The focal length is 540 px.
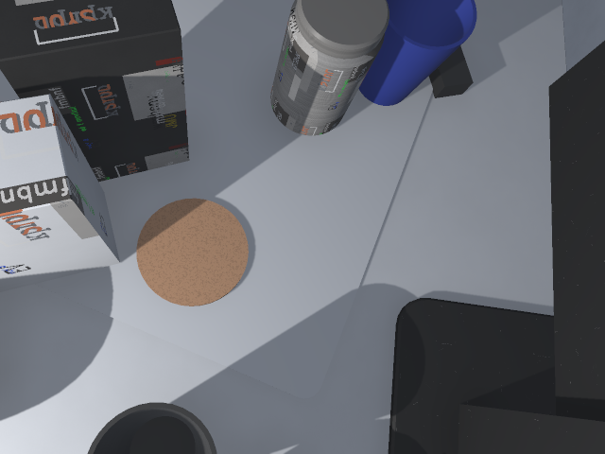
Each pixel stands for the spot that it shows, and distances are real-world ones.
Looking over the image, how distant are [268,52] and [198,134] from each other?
0.106 metres

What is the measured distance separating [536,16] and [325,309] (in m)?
0.387

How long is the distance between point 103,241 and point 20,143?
9.7 cm

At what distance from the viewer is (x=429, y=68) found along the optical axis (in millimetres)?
428

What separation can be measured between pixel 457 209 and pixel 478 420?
18.3 centimetres

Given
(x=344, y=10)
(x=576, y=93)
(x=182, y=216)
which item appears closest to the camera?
(x=344, y=10)

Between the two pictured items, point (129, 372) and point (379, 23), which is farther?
point (129, 372)

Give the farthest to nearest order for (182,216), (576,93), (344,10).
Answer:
(182,216)
(576,93)
(344,10)

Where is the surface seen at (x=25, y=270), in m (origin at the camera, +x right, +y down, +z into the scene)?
(-0.187, 0.029, 0.362)

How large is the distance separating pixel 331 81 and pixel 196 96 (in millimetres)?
142

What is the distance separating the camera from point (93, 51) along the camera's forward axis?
0.896 feet

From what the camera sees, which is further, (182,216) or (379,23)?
(182,216)

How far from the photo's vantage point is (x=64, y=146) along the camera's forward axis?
0.285 m

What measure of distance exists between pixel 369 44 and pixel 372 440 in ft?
0.972

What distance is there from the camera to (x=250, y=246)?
44.3 cm

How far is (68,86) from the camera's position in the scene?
29.5 centimetres

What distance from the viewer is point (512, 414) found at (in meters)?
0.356

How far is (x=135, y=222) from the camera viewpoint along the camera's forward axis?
0.431 m

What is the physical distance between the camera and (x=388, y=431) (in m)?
0.426

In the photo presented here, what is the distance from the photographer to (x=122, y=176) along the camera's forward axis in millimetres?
438

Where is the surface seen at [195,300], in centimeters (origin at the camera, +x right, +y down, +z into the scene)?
(-8.4, 5.7, 41.9)

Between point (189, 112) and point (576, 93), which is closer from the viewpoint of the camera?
point (576, 93)

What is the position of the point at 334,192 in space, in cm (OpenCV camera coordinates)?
(2.8, -3.0, 46.8)
